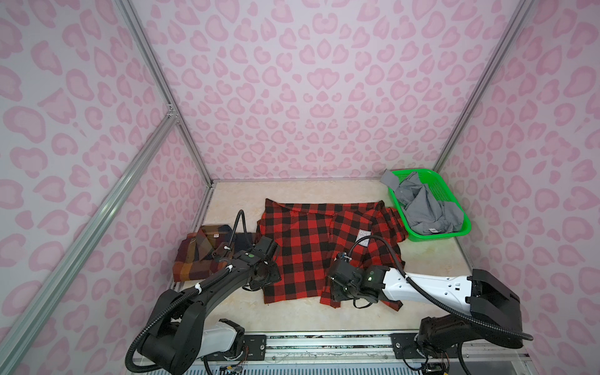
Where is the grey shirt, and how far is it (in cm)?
(427, 214), 104.0 cm
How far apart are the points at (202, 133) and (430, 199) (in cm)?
106.4
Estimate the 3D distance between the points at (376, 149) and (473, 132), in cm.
39.4
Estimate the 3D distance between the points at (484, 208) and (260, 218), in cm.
92.4
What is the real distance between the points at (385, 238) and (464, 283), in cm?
51.9
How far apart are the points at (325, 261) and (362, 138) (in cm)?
57.8
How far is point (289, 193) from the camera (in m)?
1.181
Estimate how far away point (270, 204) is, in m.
1.108
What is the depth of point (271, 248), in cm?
72.6
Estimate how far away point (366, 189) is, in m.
1.192
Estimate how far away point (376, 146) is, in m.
1.120
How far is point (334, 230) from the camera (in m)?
1.028
